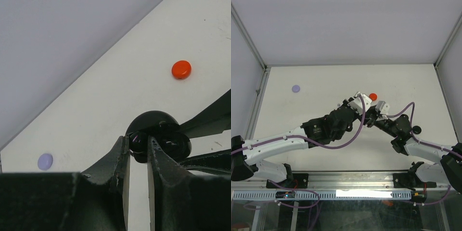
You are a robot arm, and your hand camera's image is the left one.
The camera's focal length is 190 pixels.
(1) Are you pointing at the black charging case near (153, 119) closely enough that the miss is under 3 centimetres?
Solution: Yes
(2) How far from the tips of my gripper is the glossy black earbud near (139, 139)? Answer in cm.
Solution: 0.4 centimetres
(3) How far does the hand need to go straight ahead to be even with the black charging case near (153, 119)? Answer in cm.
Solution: 1.2 centimetres
